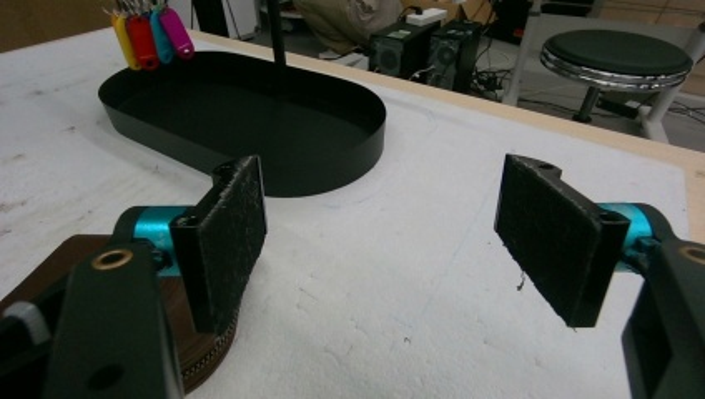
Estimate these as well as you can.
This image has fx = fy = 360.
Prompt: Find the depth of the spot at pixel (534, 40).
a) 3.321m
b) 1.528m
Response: b) 1.528m

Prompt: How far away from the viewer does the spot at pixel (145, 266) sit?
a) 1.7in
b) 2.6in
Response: b) 2.6in

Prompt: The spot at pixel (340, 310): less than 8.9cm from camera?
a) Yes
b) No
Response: b) No

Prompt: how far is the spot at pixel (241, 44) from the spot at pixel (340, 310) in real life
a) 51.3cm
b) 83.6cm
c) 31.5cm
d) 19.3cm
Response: a) 51.3cm

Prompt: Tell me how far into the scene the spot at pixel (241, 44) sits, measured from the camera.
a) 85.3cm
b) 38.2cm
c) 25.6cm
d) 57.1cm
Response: d) 57.1cm

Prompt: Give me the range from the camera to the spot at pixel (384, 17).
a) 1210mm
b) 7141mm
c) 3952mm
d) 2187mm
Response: d) 2187mm

